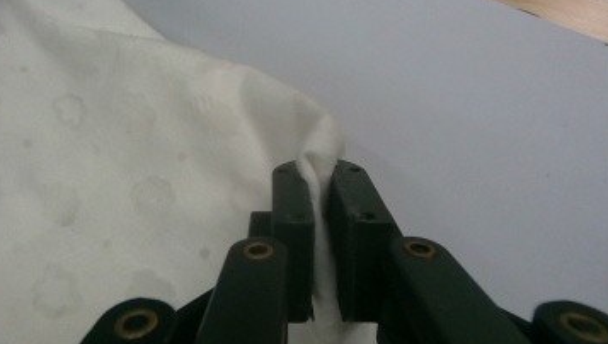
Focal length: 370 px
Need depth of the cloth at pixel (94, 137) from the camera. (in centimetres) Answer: about 14.3 centimetres
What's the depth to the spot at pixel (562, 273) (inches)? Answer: about 6.1 inches
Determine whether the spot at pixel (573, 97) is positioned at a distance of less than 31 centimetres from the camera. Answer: yes
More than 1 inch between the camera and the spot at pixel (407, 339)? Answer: yes
